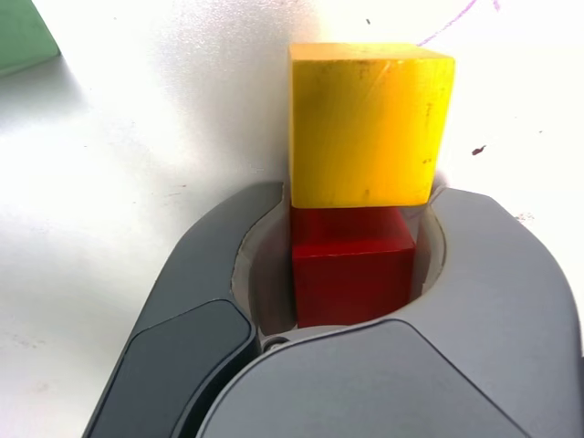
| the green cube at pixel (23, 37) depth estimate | 100 mm |
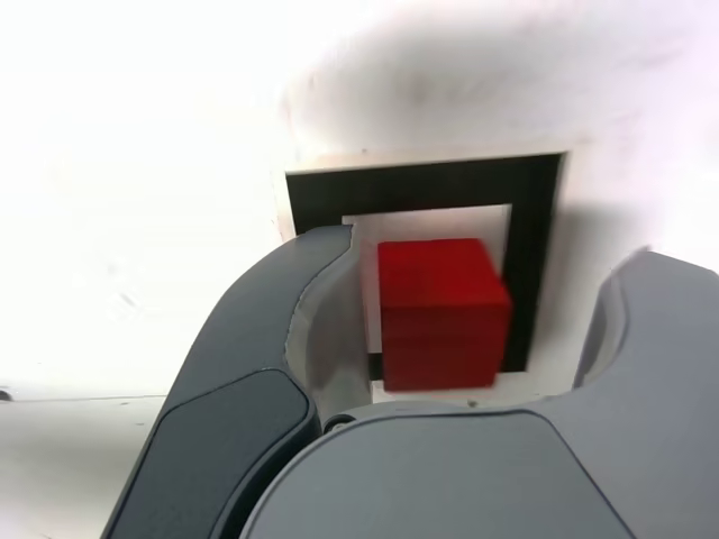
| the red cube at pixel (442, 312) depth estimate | 137 mm |
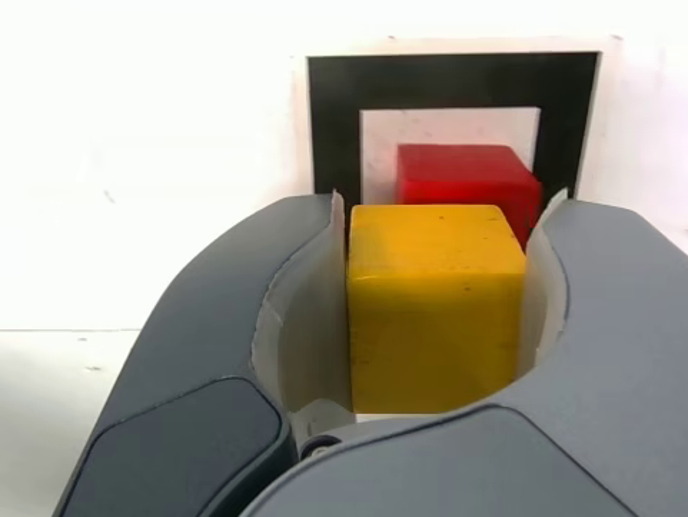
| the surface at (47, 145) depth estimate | 200 mm |
